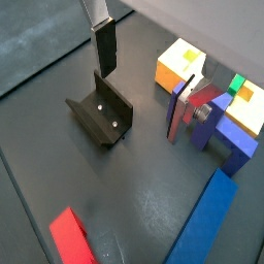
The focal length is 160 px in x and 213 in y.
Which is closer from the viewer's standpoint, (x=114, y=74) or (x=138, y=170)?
(x=138, y=170)

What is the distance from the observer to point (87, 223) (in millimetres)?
271

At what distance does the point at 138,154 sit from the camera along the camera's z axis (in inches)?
12.90

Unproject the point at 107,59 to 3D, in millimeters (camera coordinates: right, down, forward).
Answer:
(-19, -50, 147)

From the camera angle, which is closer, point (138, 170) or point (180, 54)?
point (138, 170)

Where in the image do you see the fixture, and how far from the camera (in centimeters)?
[101,115], 36.2 centimeters

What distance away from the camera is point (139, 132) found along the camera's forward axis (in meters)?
0.351

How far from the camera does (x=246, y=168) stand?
1.035ft

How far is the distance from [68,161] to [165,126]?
212 millimetres

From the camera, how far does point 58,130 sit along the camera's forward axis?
0.352 meters

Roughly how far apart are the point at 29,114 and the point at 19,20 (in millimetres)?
185

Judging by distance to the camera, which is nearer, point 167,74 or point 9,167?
point 9,167

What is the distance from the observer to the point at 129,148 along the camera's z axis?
1.092 feet

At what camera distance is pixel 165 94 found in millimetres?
400

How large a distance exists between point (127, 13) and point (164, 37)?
0.513ft

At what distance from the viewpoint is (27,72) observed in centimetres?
41.4

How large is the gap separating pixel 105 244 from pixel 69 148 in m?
0.158

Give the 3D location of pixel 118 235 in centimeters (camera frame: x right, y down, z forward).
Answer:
(-1.8, 12.8, 26.3)
